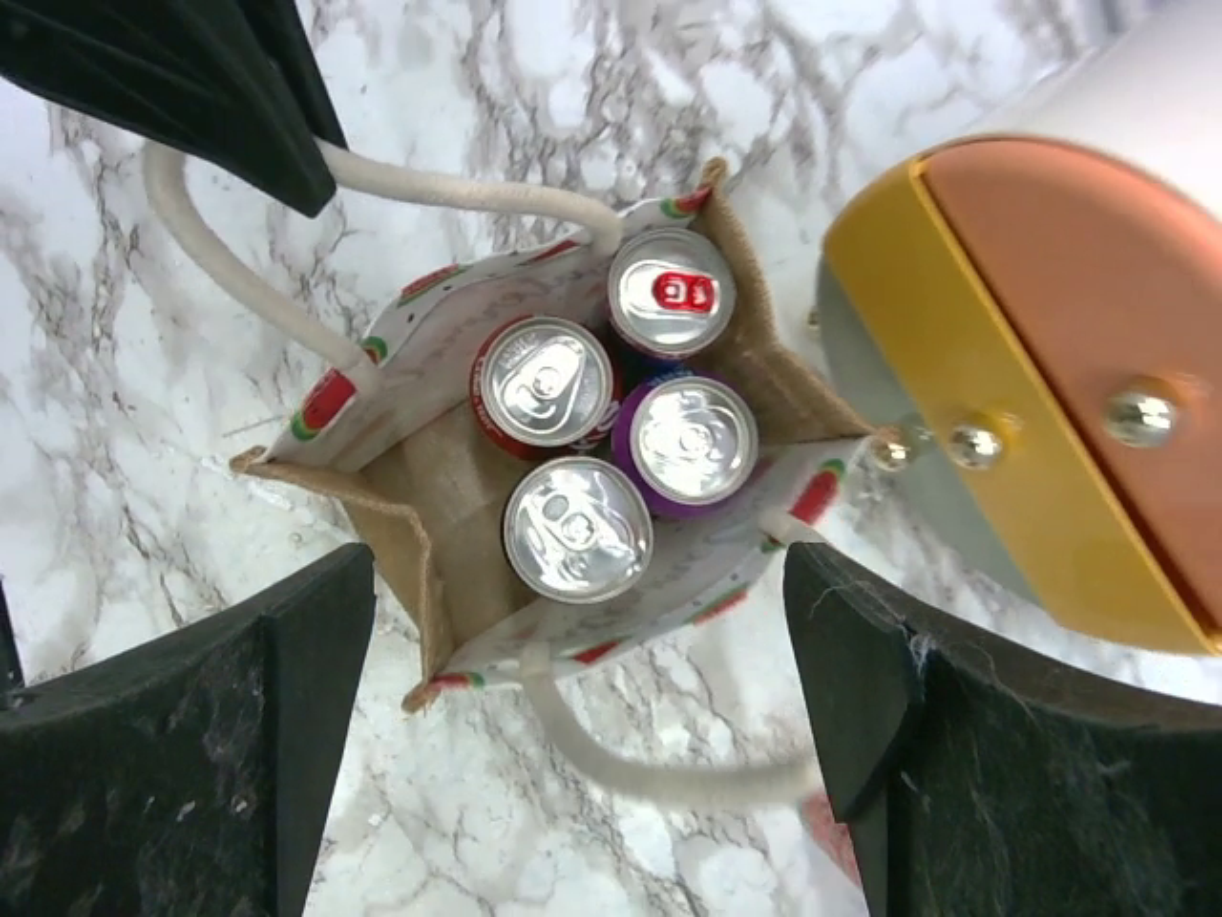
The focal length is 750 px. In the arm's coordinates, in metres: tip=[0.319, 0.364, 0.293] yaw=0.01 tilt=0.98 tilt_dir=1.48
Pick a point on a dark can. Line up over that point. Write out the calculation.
Dark can: at (545, 383)
Spot straight below the gripper: (541, 544)
Error right in the image ≈ 0.003 m
Error up in the image ≈ 0.066 m
Image right, in the arm's axes = (cos(yaw), sin(yaw)) = (cos(0.01), sin(0.01)) = (1.000, 0.010)
Image up, in the arm's axes = (-sin(yaw), cos(yaw)) = (-0.010, 1.000)
Move = error right × image right + error up × image up = 0.003 × (1.000, 0.010) + 0.066 × (-0.010, 1.000) = (0.002, 0.066) m
Target = tip + move = (0.319, 0.364) + (0.002, 0.066) = (0.321, 0.430) m
Length of the move = √(0.002² + 0.066²) = 0.066 m
Already lined up (within 0.02 m)? 0.066 ≥ 0.02, so no
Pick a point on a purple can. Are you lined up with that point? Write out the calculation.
Purple can: at (684, 438)
Spot straight below the gripper: (541, 544)
Error right in the image ≈ 0.061 m
Error up in the image ≈ 0.043 m
Image right, in the arm's axes = (cos(yaw), sin(yaw)) = (cos(0.01), sin(0.01)) = (1.000, 0.010)
Image up, in the arm's axes = (-sin(yaw), cos(yaw)) = (-0.010, 1.000)
Move = error right × image right + error up × image up = 0.061 × (1.000, 0.010) + 0.043 × (-0.010, 1.000) = (0.061, 0.044) m
Target = tip + move = (0.319, 0.364) + (0.061, 0.044) = (0.380, 0.408) m
Length of the move = √(0.061² + 0.044²) = 0.075 m
Lined up (within 0.02 m)? 0.075 ≥ 0.02, so no
